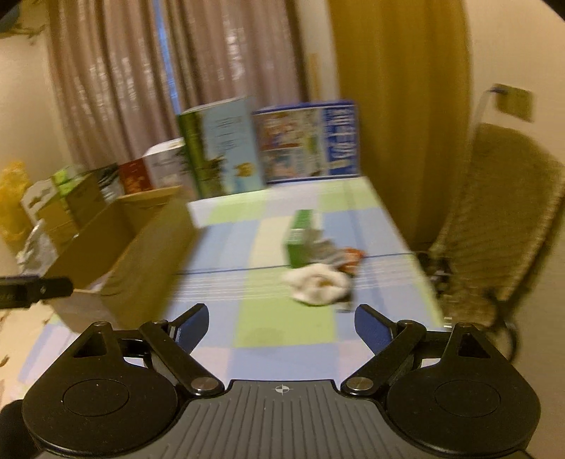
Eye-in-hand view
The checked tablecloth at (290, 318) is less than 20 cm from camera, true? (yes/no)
no
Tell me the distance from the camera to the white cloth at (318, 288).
39.4 cm
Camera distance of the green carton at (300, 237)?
46.6 cm
